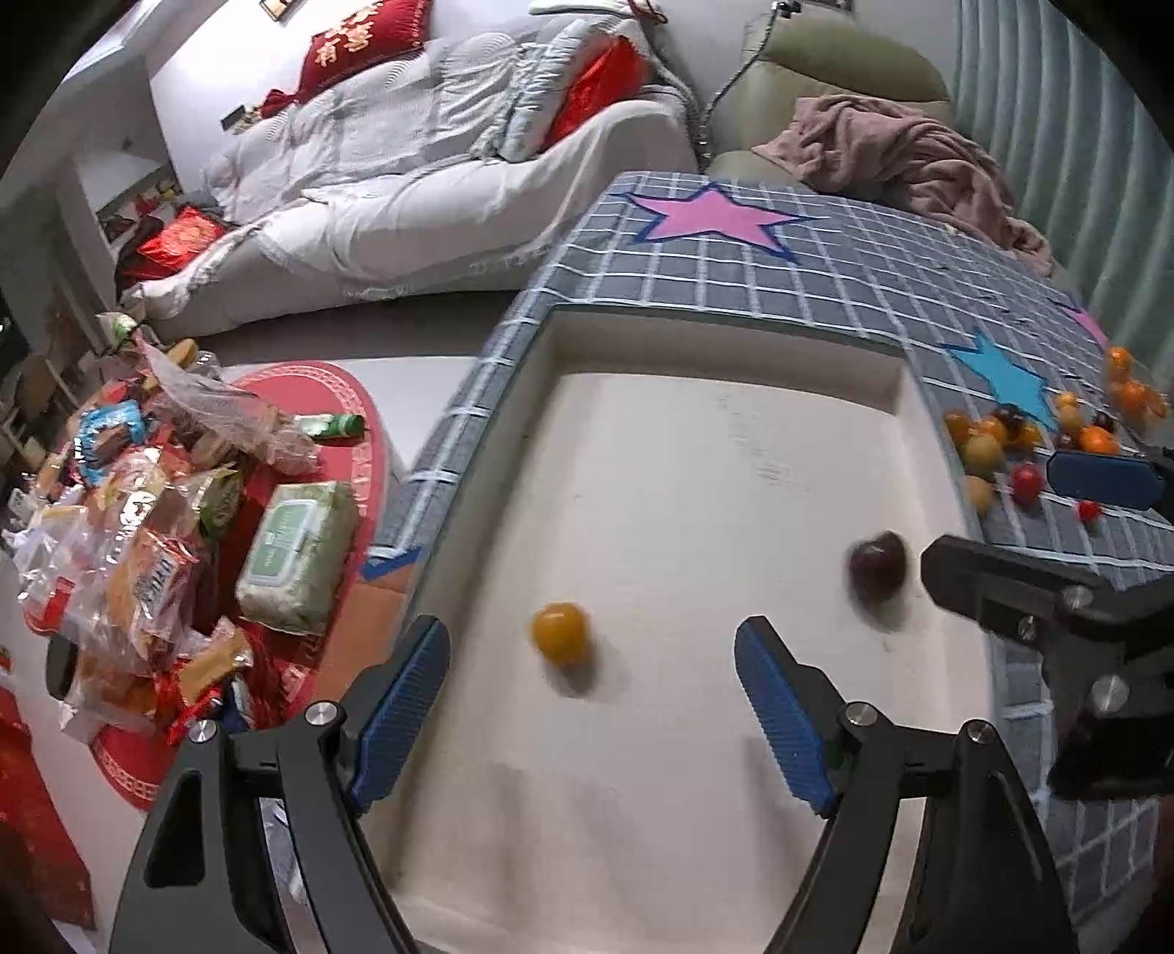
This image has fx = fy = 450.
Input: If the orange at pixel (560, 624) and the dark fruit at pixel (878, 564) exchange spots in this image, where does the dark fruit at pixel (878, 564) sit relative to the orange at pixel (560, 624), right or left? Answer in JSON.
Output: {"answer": "left"}
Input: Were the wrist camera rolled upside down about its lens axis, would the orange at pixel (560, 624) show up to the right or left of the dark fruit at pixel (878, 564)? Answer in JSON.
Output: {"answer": "right"}
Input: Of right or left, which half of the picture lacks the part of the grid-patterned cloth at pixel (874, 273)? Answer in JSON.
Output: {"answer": "left"}
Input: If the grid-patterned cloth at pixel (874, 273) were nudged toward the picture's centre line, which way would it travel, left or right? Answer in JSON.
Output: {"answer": "left"}
